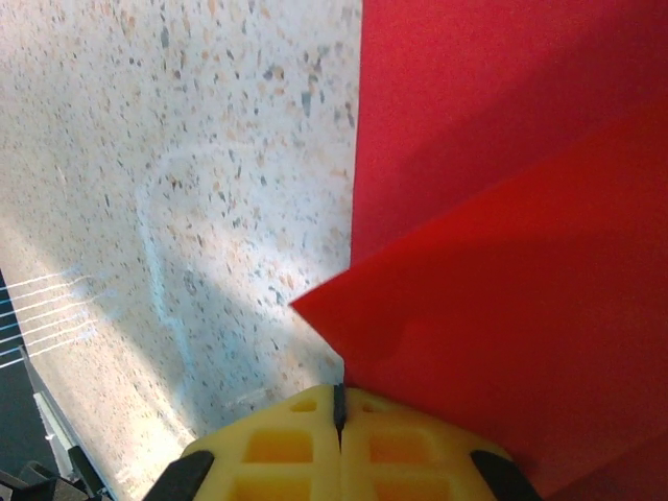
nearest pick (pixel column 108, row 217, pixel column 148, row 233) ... Pixel column 148, row 233.
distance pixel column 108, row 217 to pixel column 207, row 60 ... 11 cm.
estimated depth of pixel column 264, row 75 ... 8 cm.
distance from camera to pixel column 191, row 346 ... 15 cm.
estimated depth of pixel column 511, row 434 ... 7 cm.
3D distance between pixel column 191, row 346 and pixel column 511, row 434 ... 12 cm.
